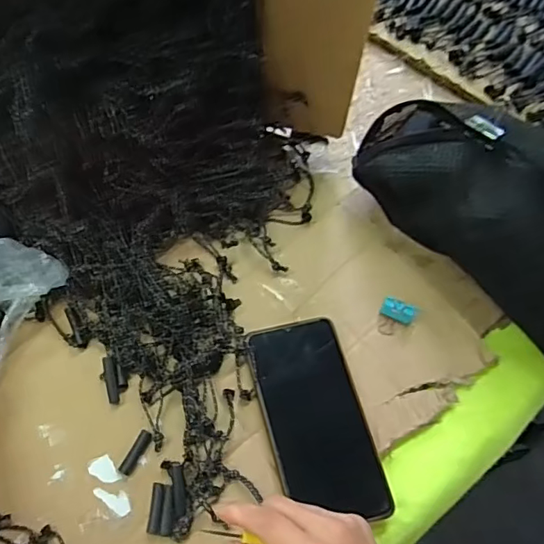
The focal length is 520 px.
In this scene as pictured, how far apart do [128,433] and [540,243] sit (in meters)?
0.331

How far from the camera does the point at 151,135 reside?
43.1 cm

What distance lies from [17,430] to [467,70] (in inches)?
21.63

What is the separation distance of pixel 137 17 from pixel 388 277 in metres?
0.288

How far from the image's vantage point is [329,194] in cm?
52.0

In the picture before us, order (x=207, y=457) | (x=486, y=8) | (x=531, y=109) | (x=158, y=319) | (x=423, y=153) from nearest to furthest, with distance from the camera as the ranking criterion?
(x=207, y=457)
(x=158, y=319)
(x=423, y=153)
(x=531, y=109)
(x=486, y=8)

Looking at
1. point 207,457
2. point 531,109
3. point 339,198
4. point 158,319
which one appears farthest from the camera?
point 531,109

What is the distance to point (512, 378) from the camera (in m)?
0.445

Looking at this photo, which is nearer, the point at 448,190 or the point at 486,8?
the point at 448,190

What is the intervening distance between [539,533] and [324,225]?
939mm

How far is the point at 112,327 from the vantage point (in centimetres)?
40.7

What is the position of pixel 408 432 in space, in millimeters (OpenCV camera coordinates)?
(106, 129, 414)

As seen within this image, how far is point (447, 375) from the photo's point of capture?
1.432 ft

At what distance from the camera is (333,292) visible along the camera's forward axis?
468 mm

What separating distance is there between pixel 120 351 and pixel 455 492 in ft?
0.939

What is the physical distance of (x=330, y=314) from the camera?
17.98 inches

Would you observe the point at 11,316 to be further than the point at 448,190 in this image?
No

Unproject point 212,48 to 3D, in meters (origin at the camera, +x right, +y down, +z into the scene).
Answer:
(-0.050, -0.166, 0.433)

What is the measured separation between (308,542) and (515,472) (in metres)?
0.989

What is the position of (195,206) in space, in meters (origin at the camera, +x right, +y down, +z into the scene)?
(-0.070, -0.053, 0.464)

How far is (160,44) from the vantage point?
1.399 feet

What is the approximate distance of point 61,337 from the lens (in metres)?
0.411

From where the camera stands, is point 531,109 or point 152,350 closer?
point 152,350
